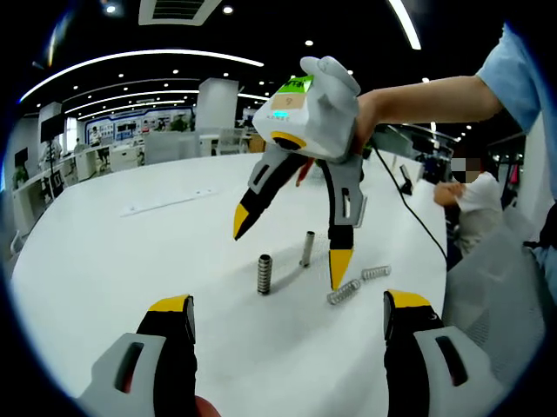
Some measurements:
What's the range from the camera to the spot at pixel (138, 205) (mm)? A rough figure will do. Answer in a sentence. Judging by eye, the spot at pixel (138, 205) is 372 millimetres from the camera.
What's the range from the camera to the spot at pixel (204, 121) (mm)? A rough figure will do. Answer in a sentence. Judging by eye, the spot at pixel (204, 121) is 4538 millimetres from the camera.
What's the range from the camera to the spot at pixel (239, 313) (mm)? A rough figure will do. Answer in a sentence. Judging by eye, the spot at pixel (239, 313) is 184 millimetres from the camera.
What's the range from the camera to the spot at pixel (338, 277) (mm)? A rough figure will do. Answer in a sentence. Judging by eye, the spot at pixel (338, 277) is 165 millimetres from the camera.
What's the range from the camera to the spot at pixel (205, 253) (mm)? A rough figure will do. Answer in a sentence. Judging by eye, the spot at pixel (205, 253) is 269 millimetres from the camera.
What's the range from the camera to the spot at pixel (398, 212) (mm)? A rough figure will do. Answer in a sentence. Judging by eye, the spot at pixel (398, 212) is 523 millimetres from the camera.
What's the 3D distance the spot at pixel (398, 212) to the spot at pixel (205, 253) (mm)? A rough figure will do. Answer in a sentence. Taking depth into account, the spot at pixel (398, 212) and the spot at pixel (205, 253) are 557 millimetres apart.
